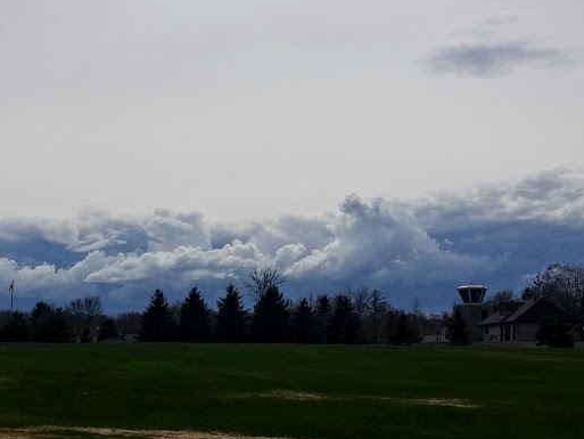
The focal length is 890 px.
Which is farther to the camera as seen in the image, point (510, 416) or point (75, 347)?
point (75, 347)

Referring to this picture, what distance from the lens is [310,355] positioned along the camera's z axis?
231ft

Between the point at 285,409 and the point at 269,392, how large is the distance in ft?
19.6

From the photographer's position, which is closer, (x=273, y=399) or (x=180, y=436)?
(x=180, y=436)

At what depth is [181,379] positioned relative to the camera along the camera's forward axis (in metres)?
44.9

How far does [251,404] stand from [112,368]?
17.9 metres

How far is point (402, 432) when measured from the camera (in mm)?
28023

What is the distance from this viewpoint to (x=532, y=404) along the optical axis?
36151 millimetres

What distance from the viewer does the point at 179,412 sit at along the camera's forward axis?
3232 cm

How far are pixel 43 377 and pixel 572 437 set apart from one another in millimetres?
26652

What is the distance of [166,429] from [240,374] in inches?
823

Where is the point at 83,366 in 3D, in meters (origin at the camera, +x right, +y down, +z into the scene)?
(-12.02, 8.49, 51.29)

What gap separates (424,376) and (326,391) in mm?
12431

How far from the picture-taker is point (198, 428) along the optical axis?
2826 cm

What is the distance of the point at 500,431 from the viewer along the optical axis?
93.5 ft

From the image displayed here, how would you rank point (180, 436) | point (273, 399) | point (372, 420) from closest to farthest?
point (180, 436)
point (372, 420)
point (273, 399)

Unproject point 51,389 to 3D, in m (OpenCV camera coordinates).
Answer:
(-10.63, 7.52, 39.33)

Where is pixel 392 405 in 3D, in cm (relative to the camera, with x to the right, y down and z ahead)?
(390, 723, 3458)

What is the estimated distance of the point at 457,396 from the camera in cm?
3893

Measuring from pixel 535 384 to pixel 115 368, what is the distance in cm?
2300

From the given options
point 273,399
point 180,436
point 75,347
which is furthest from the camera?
point 75,347

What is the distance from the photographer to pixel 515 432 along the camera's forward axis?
28.2m
